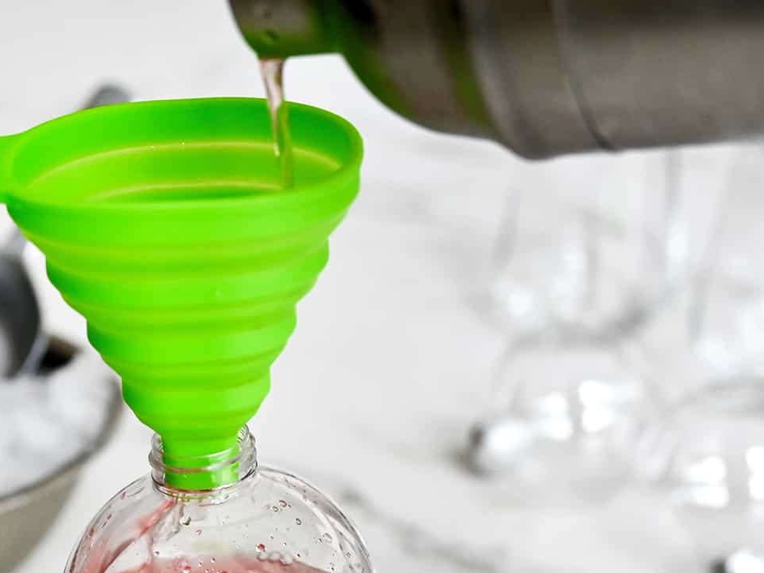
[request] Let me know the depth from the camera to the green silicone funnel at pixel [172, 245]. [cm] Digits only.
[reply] 49.3
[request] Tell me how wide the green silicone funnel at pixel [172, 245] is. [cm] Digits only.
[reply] 7.8
